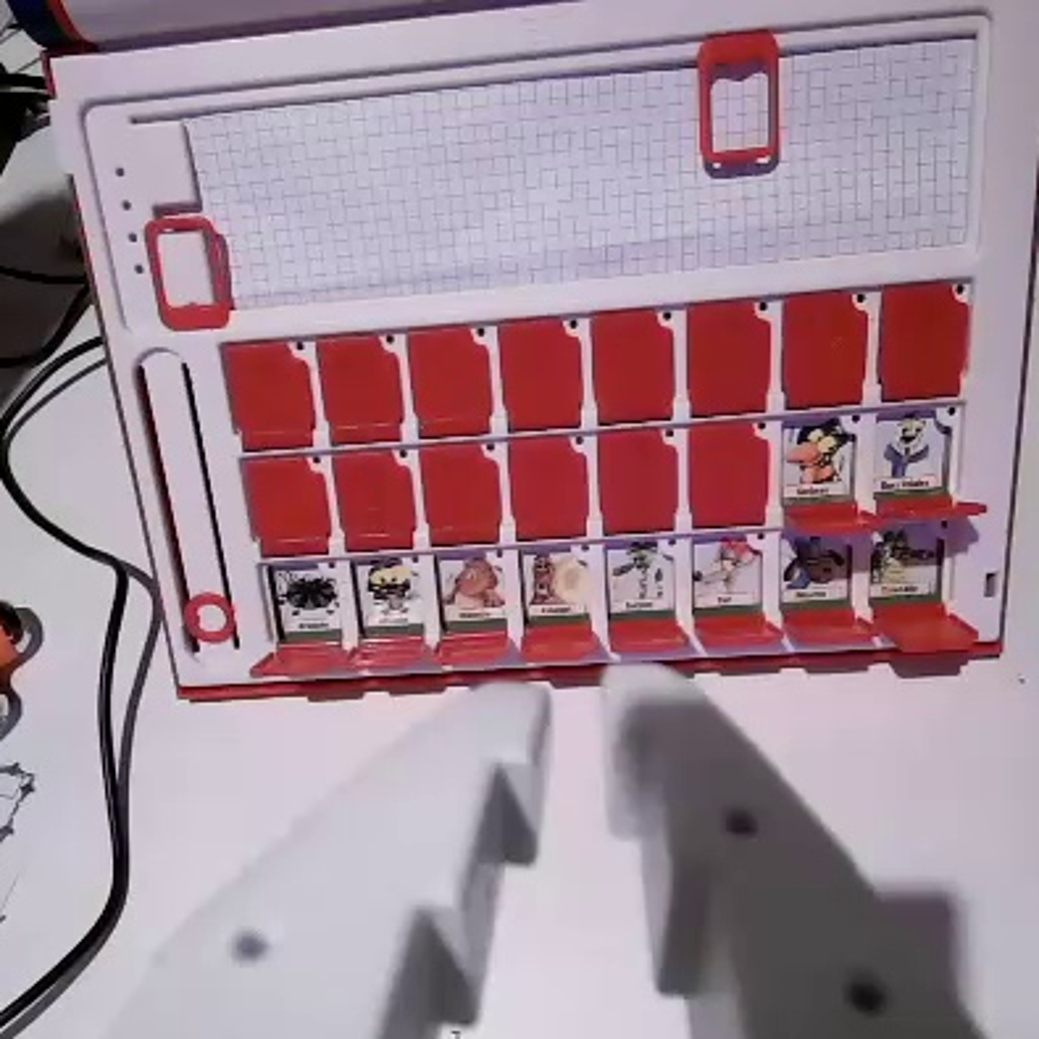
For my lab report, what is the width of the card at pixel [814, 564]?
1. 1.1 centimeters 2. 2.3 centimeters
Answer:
2
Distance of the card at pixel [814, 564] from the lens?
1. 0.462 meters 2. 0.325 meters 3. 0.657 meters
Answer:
2
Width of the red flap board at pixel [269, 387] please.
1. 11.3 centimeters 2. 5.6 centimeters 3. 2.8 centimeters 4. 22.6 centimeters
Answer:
3
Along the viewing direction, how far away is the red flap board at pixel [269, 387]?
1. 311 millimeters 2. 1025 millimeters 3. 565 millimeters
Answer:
1
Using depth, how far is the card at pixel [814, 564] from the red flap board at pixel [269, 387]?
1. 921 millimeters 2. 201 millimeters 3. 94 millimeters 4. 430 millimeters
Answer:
2
